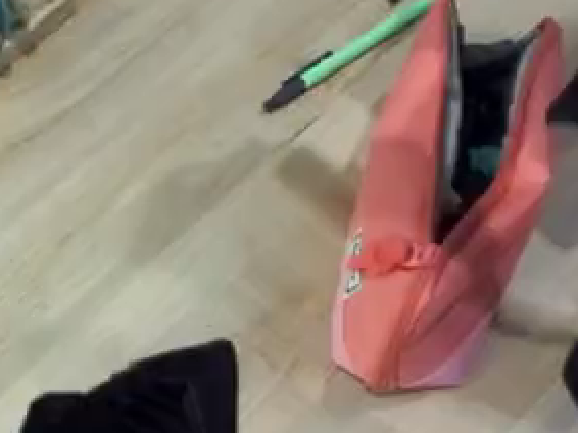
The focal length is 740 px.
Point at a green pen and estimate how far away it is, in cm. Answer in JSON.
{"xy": [331, 62], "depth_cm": 51.2}
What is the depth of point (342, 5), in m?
0.540
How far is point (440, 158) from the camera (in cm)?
38.6
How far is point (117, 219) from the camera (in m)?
0.496
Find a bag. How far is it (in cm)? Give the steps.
Position in the image: (431, 321)
Edge pixels: (362, 183), (535, 222)
Apparent span = √((535 - 362)² + (222 - 183)²) = 177 px
Real span ≈ 9.6 cm
Distance from the camera = focal length · real span / apparent span = 740 · 9.6 / 177 = 40.1 cm
